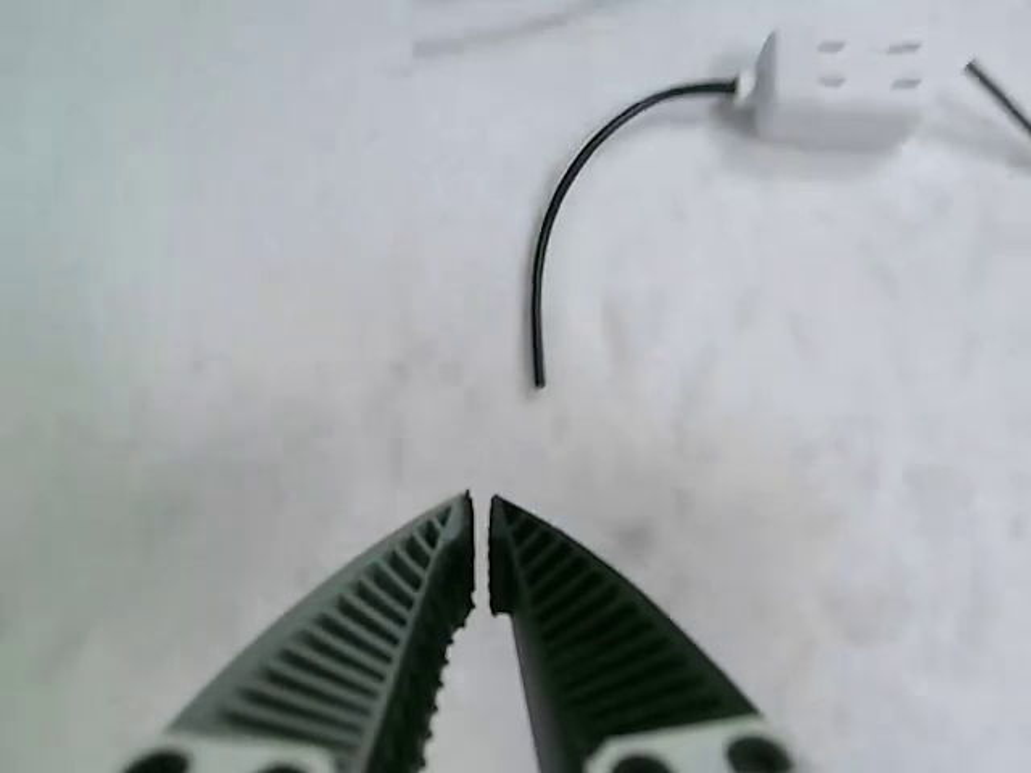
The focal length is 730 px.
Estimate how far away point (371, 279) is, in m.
0.196
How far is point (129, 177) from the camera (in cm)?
20.3
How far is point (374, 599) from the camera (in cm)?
9.7
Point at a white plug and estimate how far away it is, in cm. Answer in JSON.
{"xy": [817, 89], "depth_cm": 19.6}
